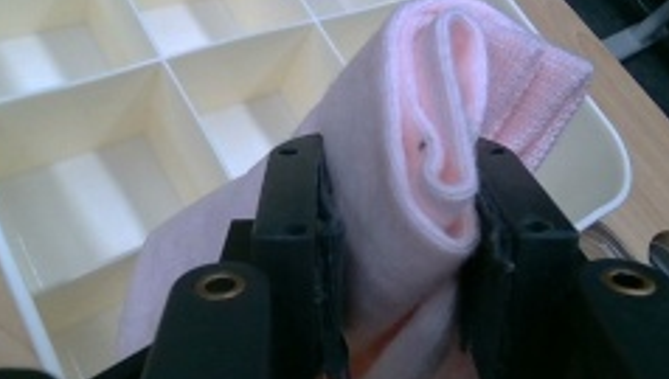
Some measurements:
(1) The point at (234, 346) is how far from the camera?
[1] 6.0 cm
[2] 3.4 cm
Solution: [1]
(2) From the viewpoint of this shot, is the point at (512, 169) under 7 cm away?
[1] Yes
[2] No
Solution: [2]
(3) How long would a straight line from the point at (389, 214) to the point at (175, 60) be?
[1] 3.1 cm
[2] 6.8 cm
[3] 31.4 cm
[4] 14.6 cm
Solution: [4]
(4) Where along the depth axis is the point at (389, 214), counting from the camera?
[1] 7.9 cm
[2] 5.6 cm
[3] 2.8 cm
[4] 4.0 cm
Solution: [1]
